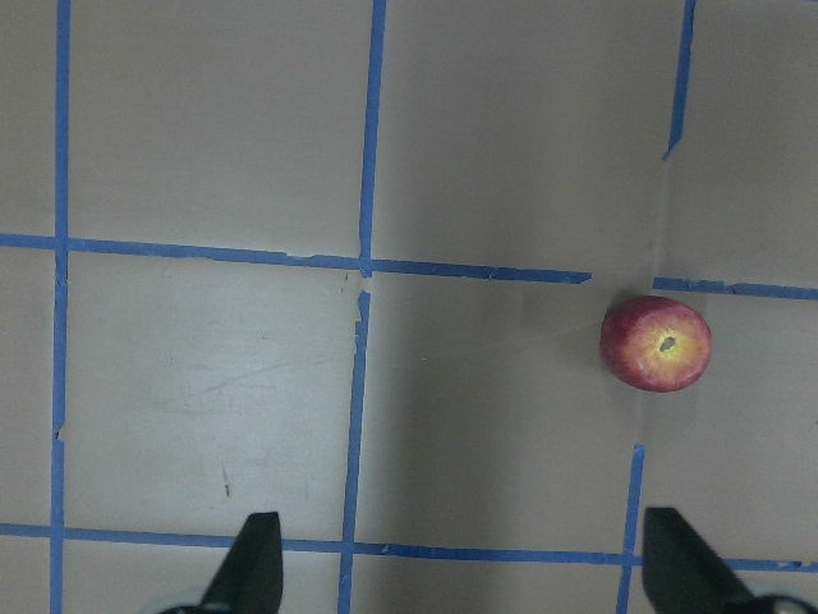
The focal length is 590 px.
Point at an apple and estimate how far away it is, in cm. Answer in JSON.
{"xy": [655, 339], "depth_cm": 42.9}
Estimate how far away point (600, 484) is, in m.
0.503
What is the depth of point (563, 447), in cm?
49.9
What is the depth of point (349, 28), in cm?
45.7
